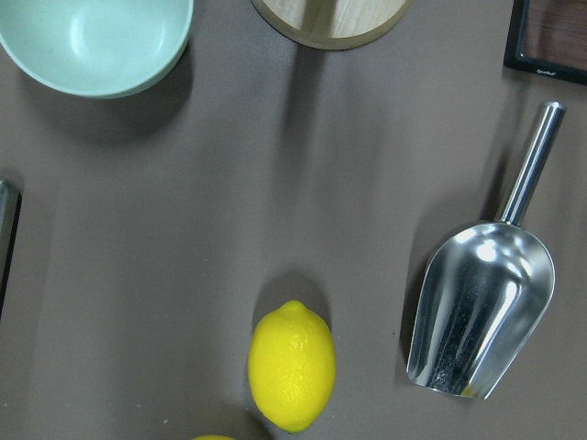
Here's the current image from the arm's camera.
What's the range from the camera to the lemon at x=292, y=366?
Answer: It's roughly 28.4 centimetres from the lens.
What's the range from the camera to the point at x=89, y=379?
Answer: It's roughly 33.6 centimetres from the lens.
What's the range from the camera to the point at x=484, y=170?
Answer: It's roughly 36.1 centimetres from the lens.
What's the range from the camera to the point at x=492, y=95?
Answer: It's roughly 36.3 centimetres from the lens.
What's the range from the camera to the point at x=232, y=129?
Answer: It's roughly 34.8 centimetres from the lens.
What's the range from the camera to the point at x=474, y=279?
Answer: It's roughly 32.9 centimetres from the lens.
